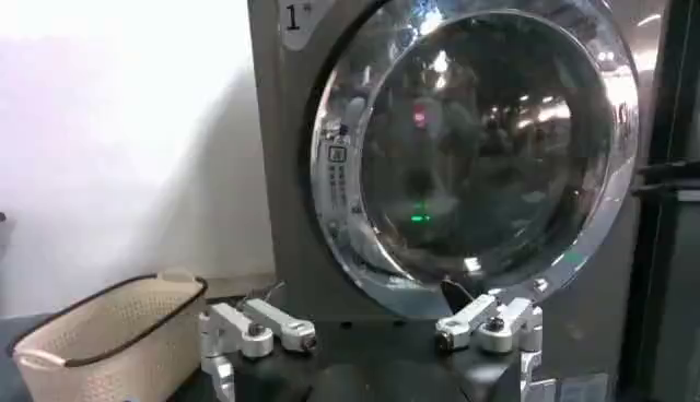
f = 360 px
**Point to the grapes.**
The camera can't see the grapes from here.

